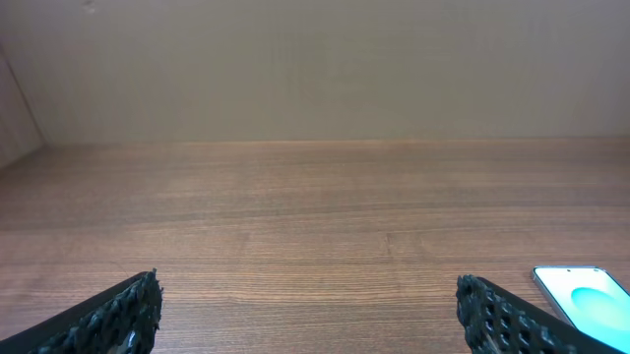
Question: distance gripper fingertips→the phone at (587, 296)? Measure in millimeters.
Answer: 325 millimeters

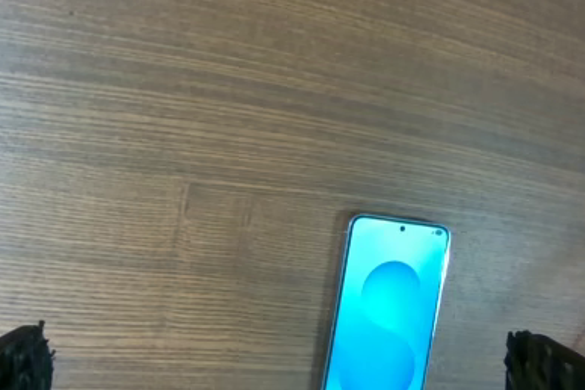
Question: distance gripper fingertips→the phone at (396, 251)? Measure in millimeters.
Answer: 219 millimeters

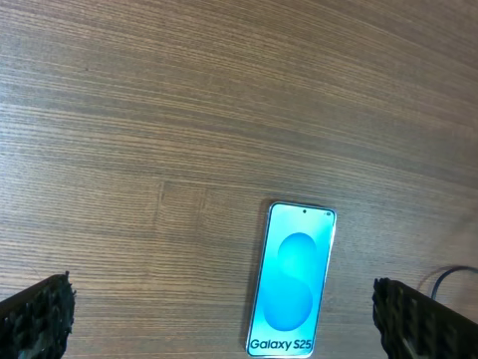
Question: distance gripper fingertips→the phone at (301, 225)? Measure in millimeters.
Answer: 219 millimeters

